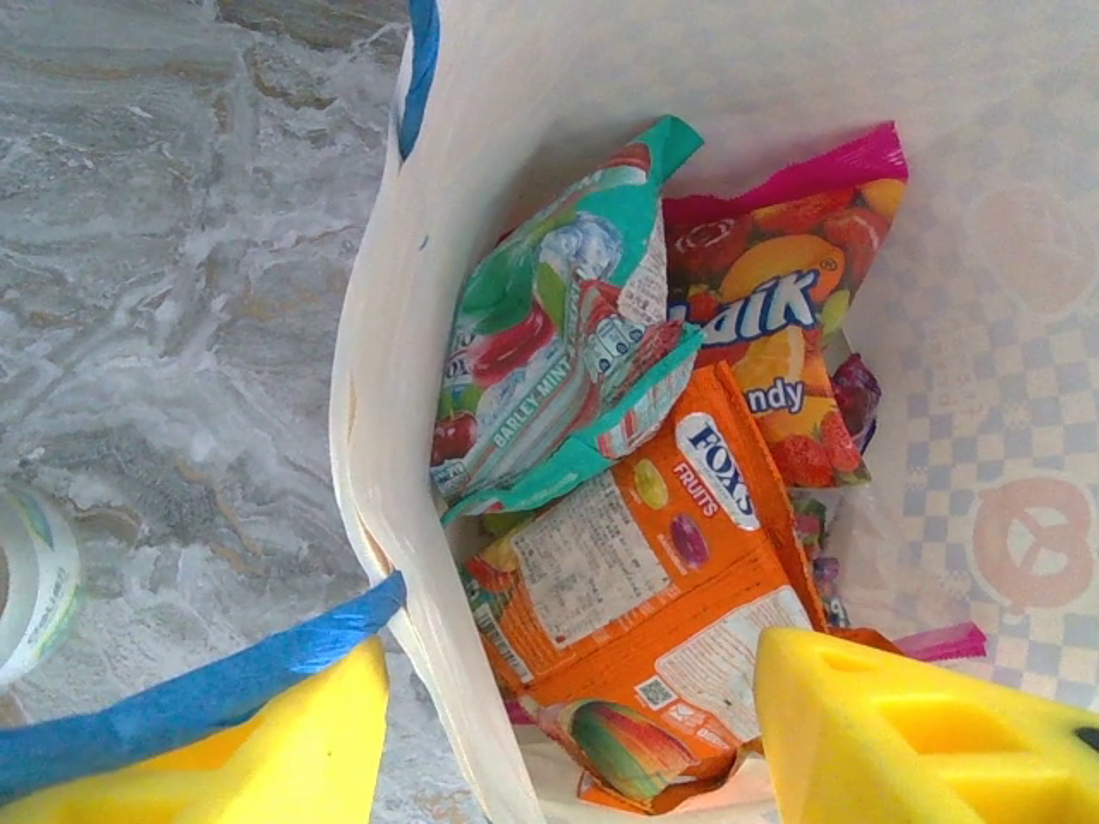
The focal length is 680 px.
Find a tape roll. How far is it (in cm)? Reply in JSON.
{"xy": [26, 584], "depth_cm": 27.0}
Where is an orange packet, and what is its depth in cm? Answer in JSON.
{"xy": [670, 584], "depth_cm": 23.2}
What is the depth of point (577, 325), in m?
0.219
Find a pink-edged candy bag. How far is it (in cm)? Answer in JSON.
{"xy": [782, 292], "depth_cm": 24.3}
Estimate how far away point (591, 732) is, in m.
0.267
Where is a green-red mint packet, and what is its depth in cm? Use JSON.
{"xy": [550, 327], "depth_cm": 23.5}
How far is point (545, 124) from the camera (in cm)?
25.9
